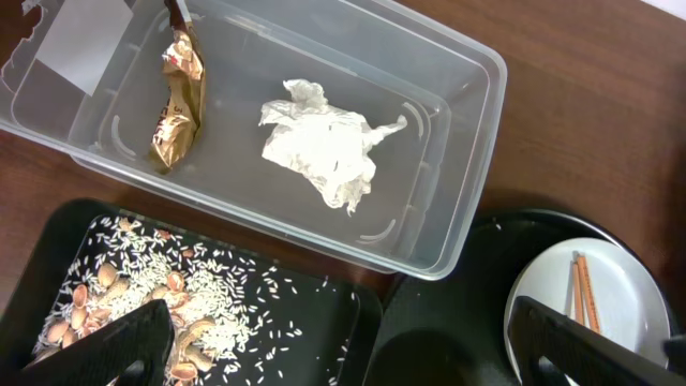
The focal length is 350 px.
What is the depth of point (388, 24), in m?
0.28
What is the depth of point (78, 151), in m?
0.22
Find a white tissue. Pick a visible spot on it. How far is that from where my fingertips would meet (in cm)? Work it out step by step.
Where the fingertips would meet: at (340, 317), depth ≈ 9.5 cm
White tissue: at (321, 150), depth ≈ 29.9 cm
Forward = object depth - fingertip depth = 29.9 - 9.5 = 20.4 cm
Right of the fingertips ≈ -1.9 cm
Down from the fingertips ≈ -7.1 cm
Straight-line distance = √(forward² + right² + down²) = √(20.4² + (-1.9)² + (-7.1)²) = 21.7 cm
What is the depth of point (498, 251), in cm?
36.6
